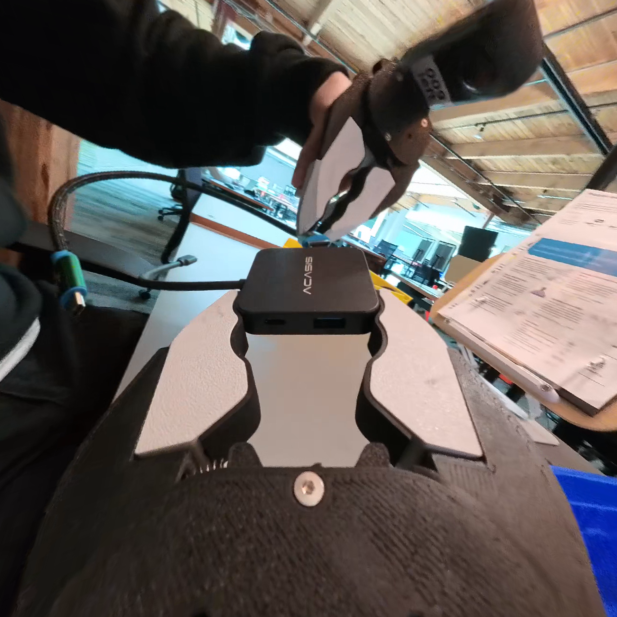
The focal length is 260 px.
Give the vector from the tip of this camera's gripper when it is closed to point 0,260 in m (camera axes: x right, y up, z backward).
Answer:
(-0.681, 0.099, -0.427)

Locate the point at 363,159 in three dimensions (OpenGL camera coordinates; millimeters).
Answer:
(43, 117, -204)

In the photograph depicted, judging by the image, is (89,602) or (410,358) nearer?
(89,602)

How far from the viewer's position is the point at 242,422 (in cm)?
7.1

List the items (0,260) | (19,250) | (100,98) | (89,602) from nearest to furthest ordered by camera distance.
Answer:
(89,602)
(100,98)
(19,250)
(0,260)

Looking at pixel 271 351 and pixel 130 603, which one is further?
pixel 271 351

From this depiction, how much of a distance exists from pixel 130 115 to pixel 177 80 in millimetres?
63

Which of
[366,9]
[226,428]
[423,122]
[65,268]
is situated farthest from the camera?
[366,9]

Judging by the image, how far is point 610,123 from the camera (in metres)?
3.302

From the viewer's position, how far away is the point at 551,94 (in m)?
3.063

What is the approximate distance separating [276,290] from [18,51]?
33.8 cm

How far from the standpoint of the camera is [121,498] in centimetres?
5.2

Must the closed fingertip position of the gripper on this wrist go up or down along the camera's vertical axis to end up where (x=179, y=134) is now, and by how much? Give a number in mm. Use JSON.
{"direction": "up", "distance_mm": 182}

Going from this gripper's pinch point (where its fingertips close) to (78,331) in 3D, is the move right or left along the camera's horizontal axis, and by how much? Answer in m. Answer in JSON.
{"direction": "left", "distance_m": 0.269}

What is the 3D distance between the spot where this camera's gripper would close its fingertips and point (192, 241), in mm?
594

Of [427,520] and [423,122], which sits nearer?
[427,520]

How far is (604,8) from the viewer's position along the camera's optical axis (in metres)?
2.243

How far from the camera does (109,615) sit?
3.7cm

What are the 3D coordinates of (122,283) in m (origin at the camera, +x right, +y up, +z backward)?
(-1.218, 0.165, -1.696)

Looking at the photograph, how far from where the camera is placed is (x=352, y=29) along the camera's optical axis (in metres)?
3.823

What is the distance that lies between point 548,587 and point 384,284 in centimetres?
72.8

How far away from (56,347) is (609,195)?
0.985 metres

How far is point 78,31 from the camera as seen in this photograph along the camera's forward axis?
0.741 ft

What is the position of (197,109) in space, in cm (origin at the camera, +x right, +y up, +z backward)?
(-11.4, 20.4, -26.6)

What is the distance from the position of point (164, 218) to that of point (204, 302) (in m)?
3.795

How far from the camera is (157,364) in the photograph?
82mm

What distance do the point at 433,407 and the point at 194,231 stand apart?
0.777m
